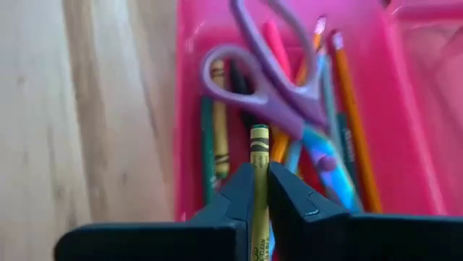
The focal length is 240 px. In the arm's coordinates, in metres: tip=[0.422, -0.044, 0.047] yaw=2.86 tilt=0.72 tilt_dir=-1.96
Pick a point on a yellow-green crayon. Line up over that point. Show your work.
Yellow-green crayon: pixel (260, 174)
Spot straight below the gripper: (245, 185)
Gap right in the image ≈ -0.001 m
Gap up in the image ≈ -0.003 m
Image right, in the arm's axes = (cos(yaw), sin(yaw)) = (cos(2.86), sin(2.86)) = (-0.961, 0.278)
Image up, in the arm's axes = (-sin(yaw), cos(yaw)) = (-0.278, -0.961)
Move = gap right × image right + gap up × image up = -0.001 × (-0.961, 0.278) + (-0.003) × (-0.278, -0.961) = (0.002, 0.003) m
Goal = tip + move = (0.422, -0.044) + (0.002, 0.003) = (0.424, -0.041) m
Length of the move = √(0.002² + 0.003²) = 0.004 m
Already lined up (within 0.02 m)? 0.004 < 0.02, so yes
